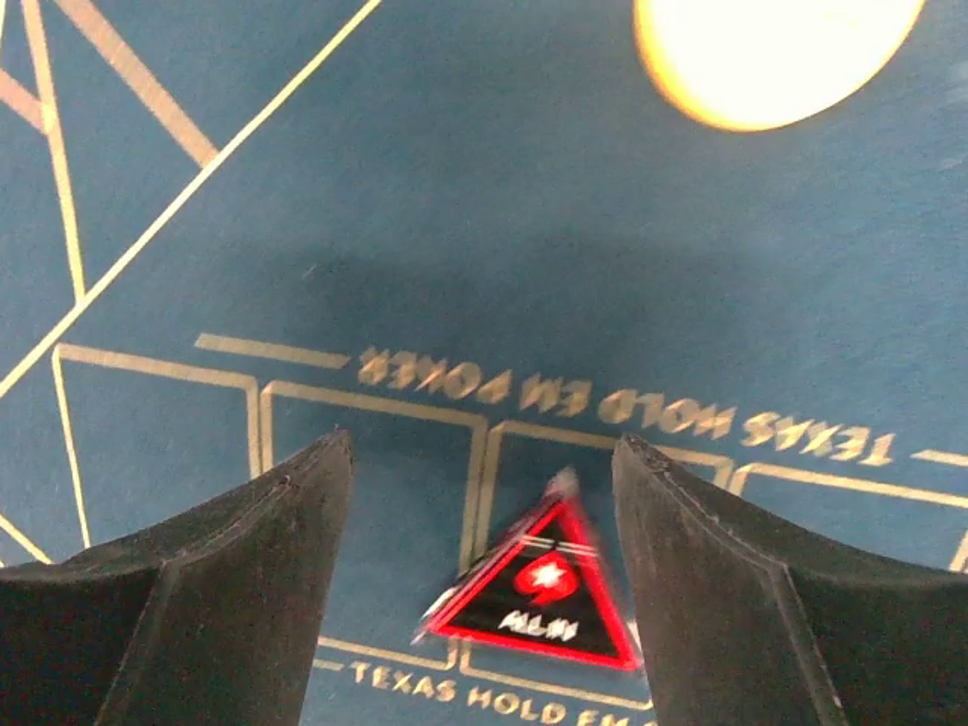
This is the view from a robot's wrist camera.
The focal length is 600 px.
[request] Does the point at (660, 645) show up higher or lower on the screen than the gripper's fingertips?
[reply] lower
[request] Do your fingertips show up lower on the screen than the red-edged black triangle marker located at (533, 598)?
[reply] no
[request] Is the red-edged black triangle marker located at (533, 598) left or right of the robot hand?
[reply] right
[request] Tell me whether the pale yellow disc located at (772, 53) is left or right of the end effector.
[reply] right
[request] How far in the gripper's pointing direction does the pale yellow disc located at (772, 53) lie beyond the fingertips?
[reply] 37mm
